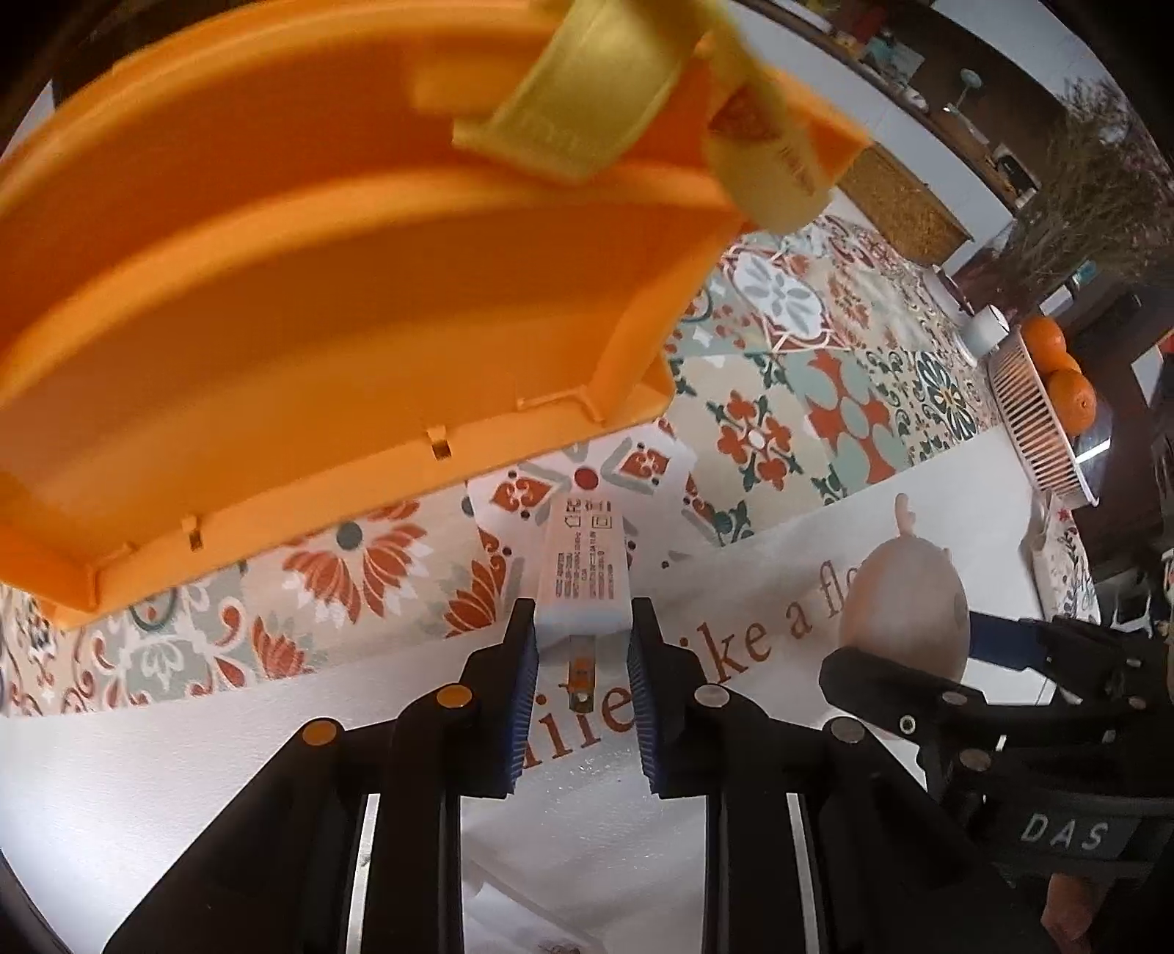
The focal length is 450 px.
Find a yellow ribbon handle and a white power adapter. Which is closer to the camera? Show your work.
Yellow ribbon handle: at (572, 117), depth ≈ 4.1 cm
White power adapter: at (585, 591), depth ≈ 11.2 cm
Comparison: 4.1 < 11.2
Closer to the camera: yellow ribbon handle
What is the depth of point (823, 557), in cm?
19.5
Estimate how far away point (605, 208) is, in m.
0.08
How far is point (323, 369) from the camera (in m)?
0.09
